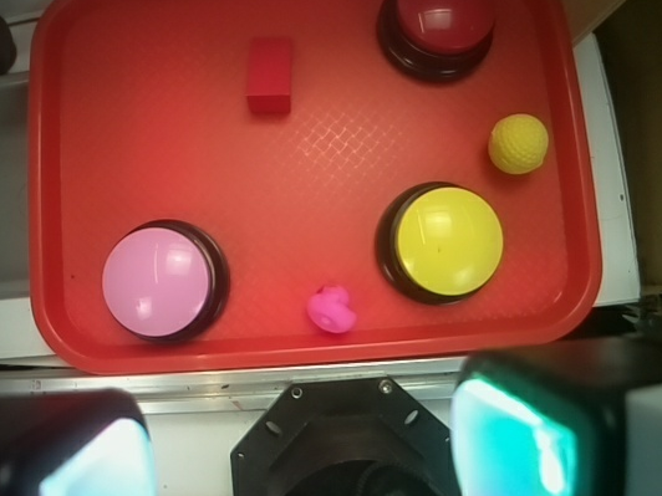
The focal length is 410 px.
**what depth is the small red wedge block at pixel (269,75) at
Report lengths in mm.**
Its depth is about 281 millimetres.

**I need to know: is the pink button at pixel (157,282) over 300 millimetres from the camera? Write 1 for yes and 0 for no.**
0

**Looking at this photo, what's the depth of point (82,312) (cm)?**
That's 28.1 centimetres.

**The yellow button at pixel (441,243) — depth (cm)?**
I'd say 26.4 centimetres.

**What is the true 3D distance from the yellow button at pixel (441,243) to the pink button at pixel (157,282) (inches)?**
Straight line: 7.1 inches.

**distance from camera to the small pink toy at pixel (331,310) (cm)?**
Close to 27.1 centimetres.

